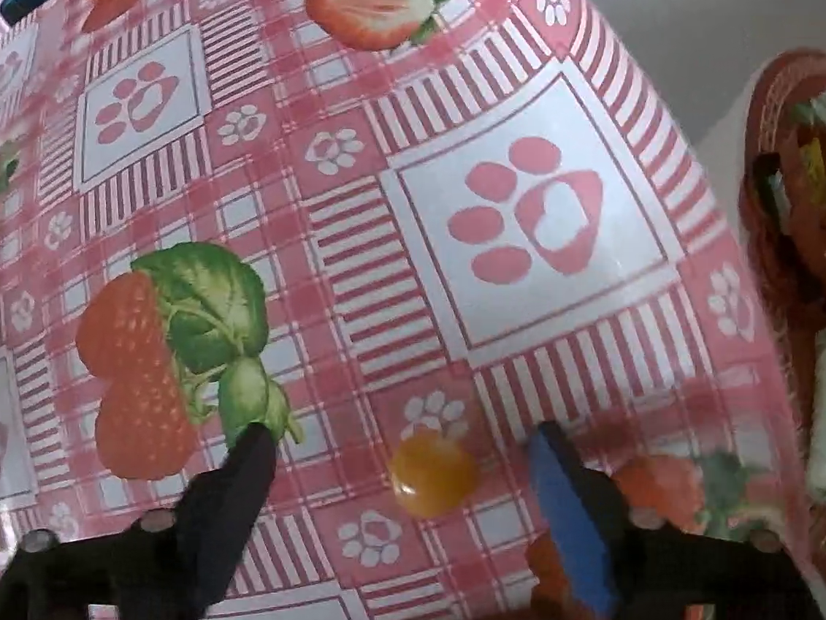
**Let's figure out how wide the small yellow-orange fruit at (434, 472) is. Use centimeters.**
2.3 cm

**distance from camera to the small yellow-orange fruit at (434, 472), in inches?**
4.5 in

